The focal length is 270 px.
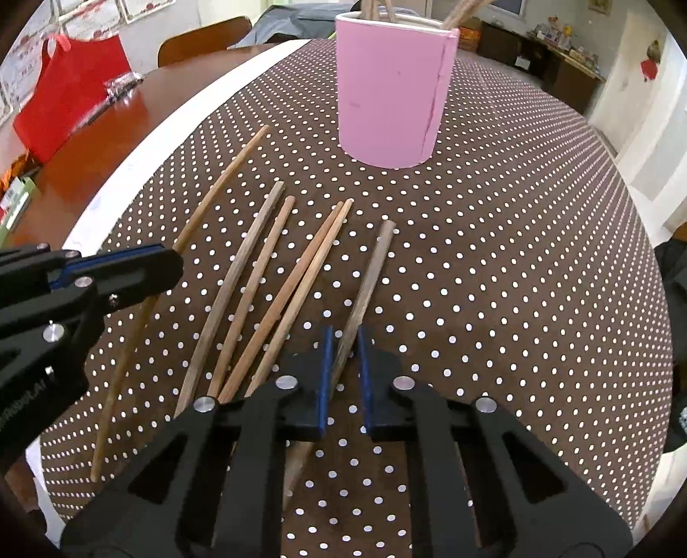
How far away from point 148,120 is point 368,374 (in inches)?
17.20

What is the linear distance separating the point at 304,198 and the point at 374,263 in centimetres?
6.9

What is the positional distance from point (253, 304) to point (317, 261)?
0.044 m

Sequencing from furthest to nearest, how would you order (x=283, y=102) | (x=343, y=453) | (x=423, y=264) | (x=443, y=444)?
1. (x=283, y=102)
2. (x=423, y=264)
3. (x=343, y=453)
4. (x=443, y=444)

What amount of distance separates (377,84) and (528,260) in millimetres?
155

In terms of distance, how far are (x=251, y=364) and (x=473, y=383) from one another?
0.385 ft

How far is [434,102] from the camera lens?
14.2 centimetres

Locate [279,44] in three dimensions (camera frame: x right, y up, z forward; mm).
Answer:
(-134, 486, 385)

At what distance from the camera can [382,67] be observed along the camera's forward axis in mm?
119

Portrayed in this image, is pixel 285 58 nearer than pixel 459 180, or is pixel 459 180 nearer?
pixel 459 180

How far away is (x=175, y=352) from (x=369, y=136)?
0.189 metres

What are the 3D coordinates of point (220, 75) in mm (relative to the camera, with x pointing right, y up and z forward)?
(-205, 334, 313)

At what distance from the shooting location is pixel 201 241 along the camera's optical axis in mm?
164

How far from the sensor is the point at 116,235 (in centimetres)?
17.0

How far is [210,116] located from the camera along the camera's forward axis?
243mm

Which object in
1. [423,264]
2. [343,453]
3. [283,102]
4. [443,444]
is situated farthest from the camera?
[283,102]

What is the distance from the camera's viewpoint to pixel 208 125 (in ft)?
0.765

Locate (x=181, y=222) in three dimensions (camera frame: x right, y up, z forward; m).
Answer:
(-0.122, 0.041, 0.172)

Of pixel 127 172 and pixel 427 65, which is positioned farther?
pixel 127 172

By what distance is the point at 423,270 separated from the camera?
0.504ft

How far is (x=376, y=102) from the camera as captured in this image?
143mm

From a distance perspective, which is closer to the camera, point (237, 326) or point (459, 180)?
point (237, 326)

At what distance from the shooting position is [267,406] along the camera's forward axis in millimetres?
70
